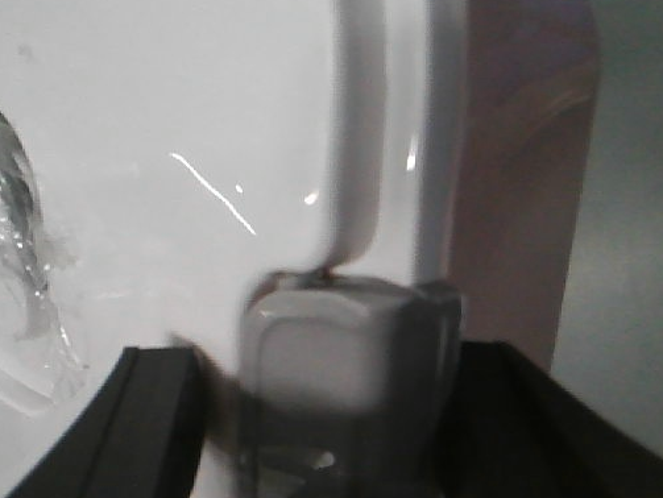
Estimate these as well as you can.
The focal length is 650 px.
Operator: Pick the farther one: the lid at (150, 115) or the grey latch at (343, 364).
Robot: the lid
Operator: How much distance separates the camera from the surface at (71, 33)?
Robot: roughly 11.8 cm
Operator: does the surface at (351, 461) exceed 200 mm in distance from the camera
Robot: nope
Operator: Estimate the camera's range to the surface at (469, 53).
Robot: roughly 9.0 cm
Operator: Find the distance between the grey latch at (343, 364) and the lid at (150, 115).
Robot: roughly 5.5 cm
